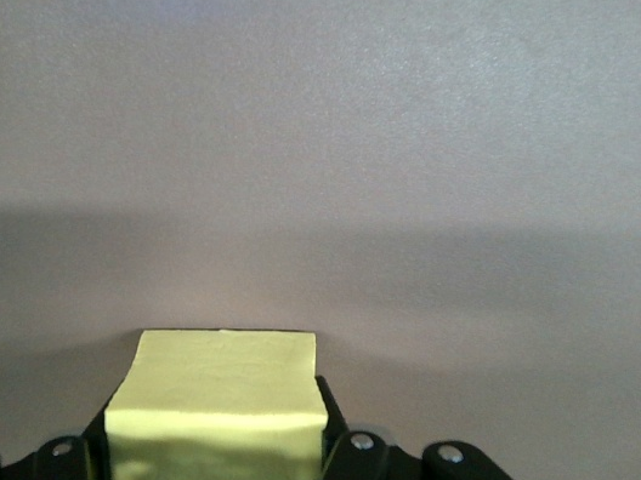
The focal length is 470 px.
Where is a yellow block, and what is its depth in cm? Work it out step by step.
Pixel: (216, 416)
Edge pixels: (106, 421), (325, 421)
Apparent size = 325 - 106 = 219 px
True size: about 5.7 cm
Distance from the camera = focal length * true size / apparent size = 470 * 5.7 / 219 = 12.2 cm
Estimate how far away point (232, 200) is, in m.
0.175
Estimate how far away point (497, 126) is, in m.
0.175
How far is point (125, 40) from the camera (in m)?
0.165
